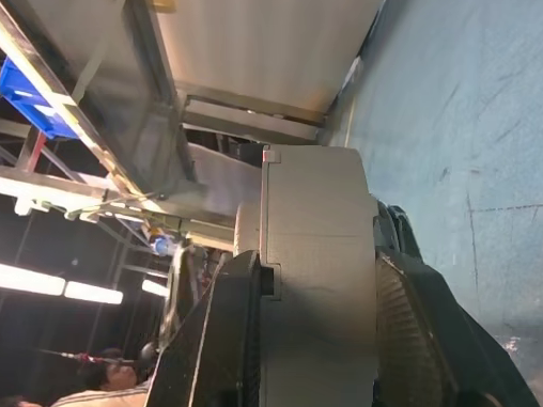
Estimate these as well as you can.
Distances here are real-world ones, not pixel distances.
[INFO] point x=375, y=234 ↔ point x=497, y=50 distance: 22.7 cm.
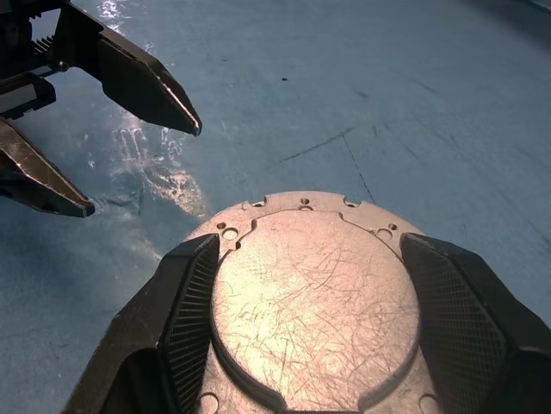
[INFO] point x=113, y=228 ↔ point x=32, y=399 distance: 6.5 cm.
